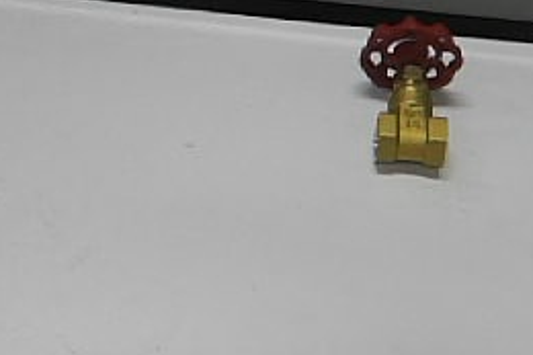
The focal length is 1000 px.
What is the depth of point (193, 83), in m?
0.522
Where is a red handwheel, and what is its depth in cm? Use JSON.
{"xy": [408, 44], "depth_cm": 50.6}
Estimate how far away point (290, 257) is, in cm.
44.3
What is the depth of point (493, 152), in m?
0.512
